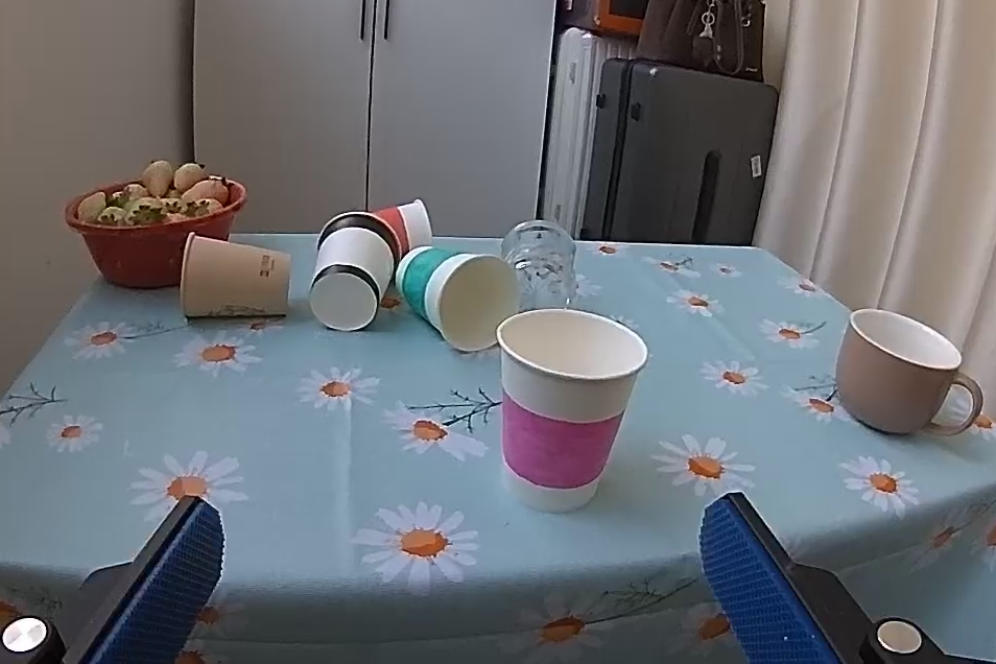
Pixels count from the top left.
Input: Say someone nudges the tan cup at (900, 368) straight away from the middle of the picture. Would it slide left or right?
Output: right
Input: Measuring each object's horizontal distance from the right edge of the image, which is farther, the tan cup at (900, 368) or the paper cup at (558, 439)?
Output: the paper cup
